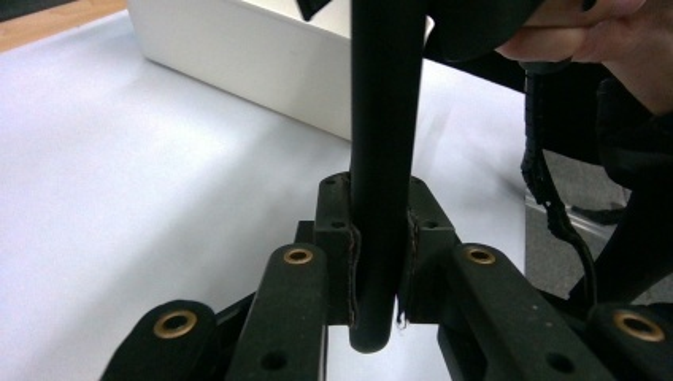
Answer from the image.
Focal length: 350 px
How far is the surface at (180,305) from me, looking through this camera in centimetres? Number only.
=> 6.0
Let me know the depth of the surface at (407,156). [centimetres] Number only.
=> 7.6
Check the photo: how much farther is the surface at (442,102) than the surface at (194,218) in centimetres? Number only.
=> 15.8
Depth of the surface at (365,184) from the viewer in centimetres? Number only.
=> 7.8
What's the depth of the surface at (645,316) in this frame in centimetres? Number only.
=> 5.7
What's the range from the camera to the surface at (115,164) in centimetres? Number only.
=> 25.5
